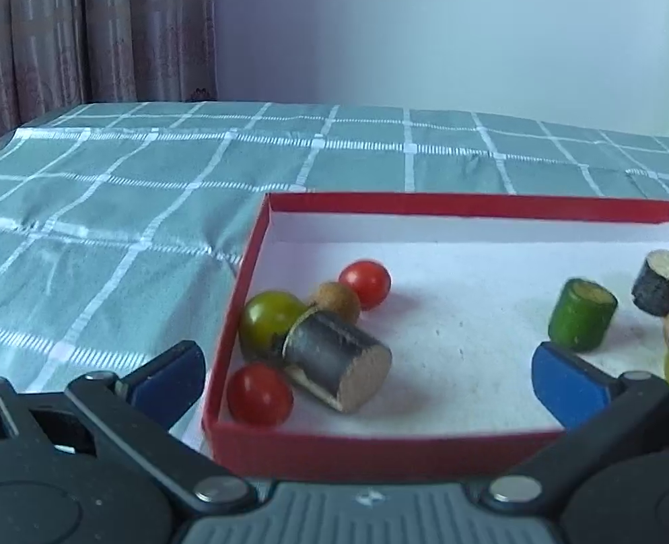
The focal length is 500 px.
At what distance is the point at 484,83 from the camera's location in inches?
41.08

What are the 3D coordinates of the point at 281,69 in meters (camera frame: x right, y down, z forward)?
(-0.141, -0.513, 1.202)

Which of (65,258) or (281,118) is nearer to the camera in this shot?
(65,258)

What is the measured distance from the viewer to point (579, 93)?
3.176 feet

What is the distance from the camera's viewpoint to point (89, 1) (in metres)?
0.811

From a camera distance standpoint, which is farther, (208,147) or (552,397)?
(208,147)

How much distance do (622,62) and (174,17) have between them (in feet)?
3.509

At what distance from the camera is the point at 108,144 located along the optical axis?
48.3cm

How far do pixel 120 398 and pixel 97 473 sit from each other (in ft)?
0.090

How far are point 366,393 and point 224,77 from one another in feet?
4.091

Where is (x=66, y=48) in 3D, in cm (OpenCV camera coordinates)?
(-51.2, -40.2, 77.8)

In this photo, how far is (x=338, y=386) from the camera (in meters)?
0.191

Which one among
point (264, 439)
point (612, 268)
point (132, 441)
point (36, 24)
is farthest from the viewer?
point (36, 24)

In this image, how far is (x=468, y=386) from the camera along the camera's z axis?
0.219 metres

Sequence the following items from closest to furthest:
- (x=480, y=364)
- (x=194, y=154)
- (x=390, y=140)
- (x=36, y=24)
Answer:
(x=480, y=364) → (x=194, y=154) → (x=390, y=140) → (x=36, y=24)

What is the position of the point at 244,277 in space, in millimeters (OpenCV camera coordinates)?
(-44, 3, 246)

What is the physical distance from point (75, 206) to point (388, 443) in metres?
0.323

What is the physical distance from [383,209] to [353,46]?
934 mm

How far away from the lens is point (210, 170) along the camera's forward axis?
0.424 m

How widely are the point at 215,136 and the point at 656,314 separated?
1.403 feet

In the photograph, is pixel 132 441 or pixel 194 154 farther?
pixel 194 154

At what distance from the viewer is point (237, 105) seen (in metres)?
0.614

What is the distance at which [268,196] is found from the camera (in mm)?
313
